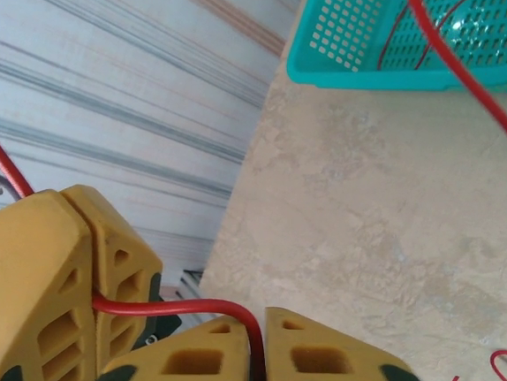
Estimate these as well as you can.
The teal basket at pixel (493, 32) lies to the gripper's right.
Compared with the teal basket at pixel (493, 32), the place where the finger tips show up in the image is lower.
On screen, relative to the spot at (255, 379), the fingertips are higher.
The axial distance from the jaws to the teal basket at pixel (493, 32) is 31.4 centimeters.
